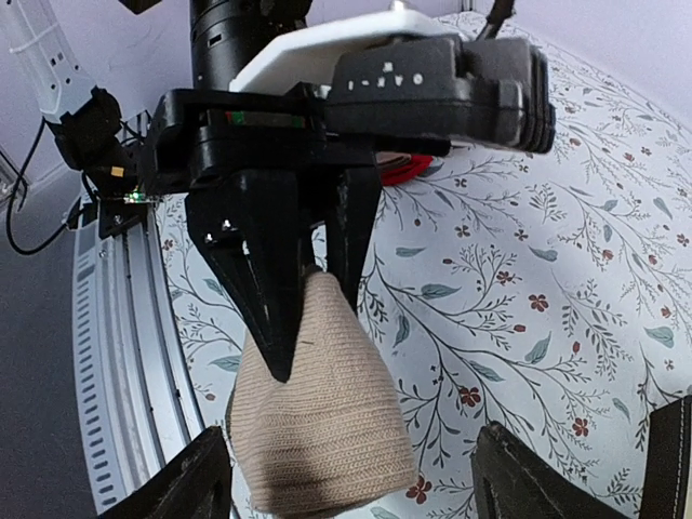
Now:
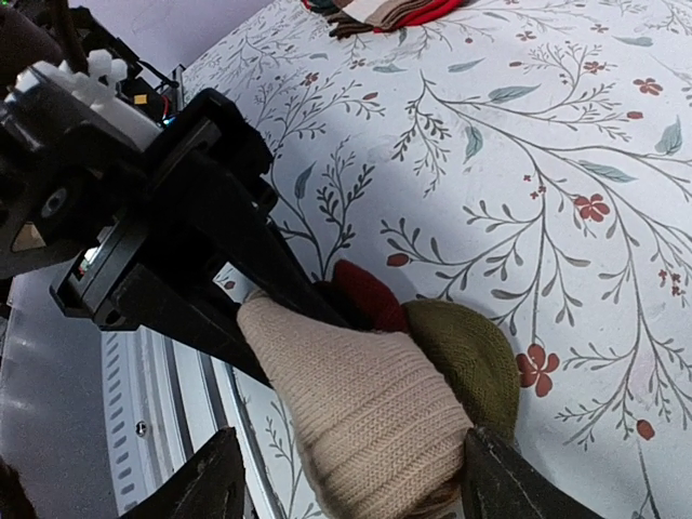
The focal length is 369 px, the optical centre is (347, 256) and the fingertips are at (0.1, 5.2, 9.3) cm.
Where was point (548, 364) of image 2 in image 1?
[425, 487]
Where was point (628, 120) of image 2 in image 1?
[513, 332]
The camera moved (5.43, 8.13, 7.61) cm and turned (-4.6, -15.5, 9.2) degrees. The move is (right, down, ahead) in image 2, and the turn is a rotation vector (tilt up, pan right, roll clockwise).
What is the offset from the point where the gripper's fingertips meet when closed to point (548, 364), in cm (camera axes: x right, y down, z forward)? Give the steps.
Same point in image 1: (425, 487)
Lens distortion: too large to triangulate
Depth: about 11.6 cm
Right of the camera: about 7.3 cm
Down from the camera: about 3.9 cm
From the fingertips = (right, down, depth) - fingertips = (7.3, 3.9, 11.6) - (0.1, 5.2, 9.3) = (7.2, -1.3, 2.3) cm
Between the fingers? no
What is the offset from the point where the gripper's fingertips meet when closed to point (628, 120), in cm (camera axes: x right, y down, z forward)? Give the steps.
Same point in image 1: (513, 332)
Lens distortion: too large to triangulate
Depth: about 14.0 cm
Right of the camera: about 14.2 cm
Down from the camera: about -6.9 cm
From the fingertips = (right, down, depth) - fingertips = (14.2, -6.9, 14.0) - (0.1, 5.2, 9.3) = (14.1, -12.1, 4.7) cm
Between the fingers? no
